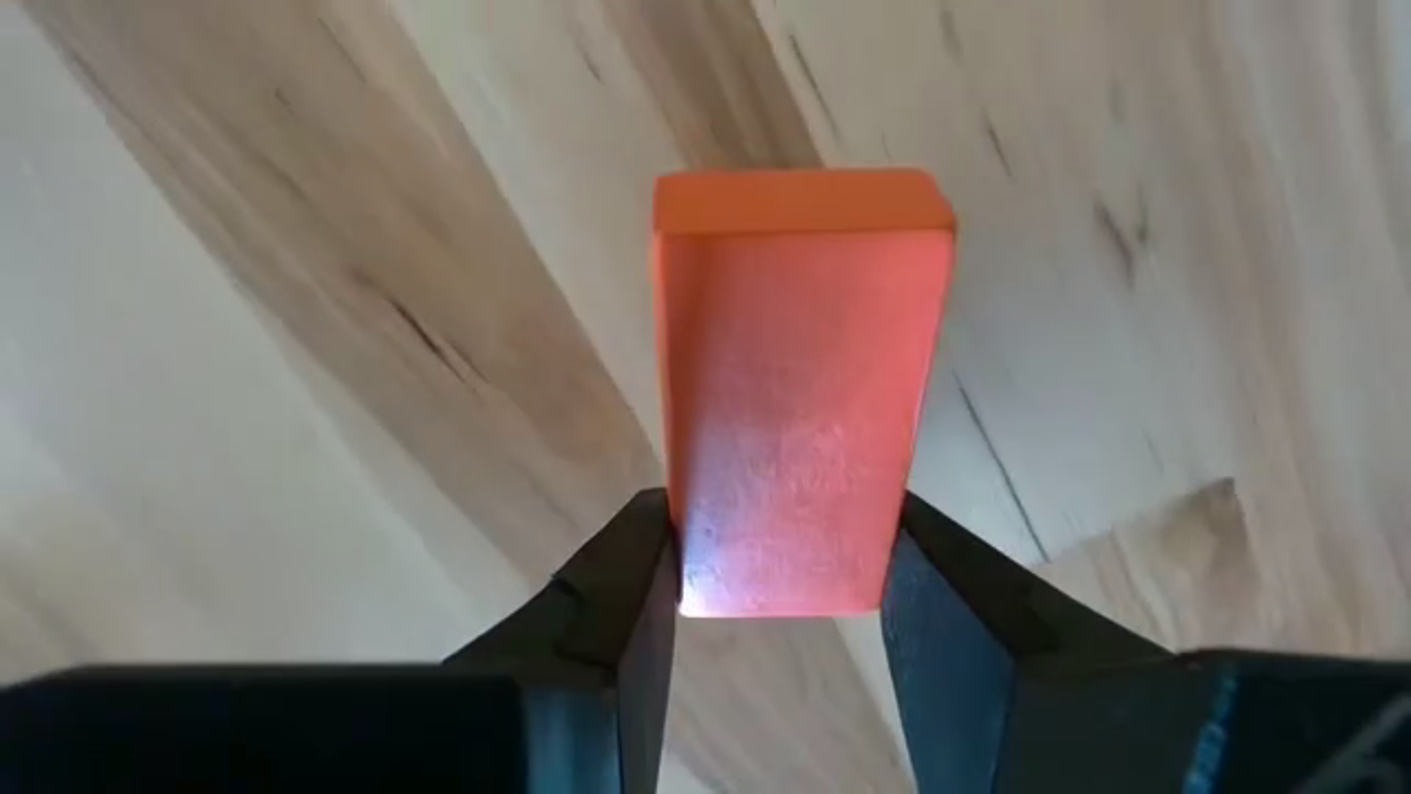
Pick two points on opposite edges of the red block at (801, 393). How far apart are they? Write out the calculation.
Physical span ≈ 2.9 cm
Edges: (664, 393), (922, 393)
Apparent span = 922 − 664 = 258 px
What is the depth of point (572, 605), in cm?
6.9
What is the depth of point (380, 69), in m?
0.100
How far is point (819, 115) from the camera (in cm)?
10.5
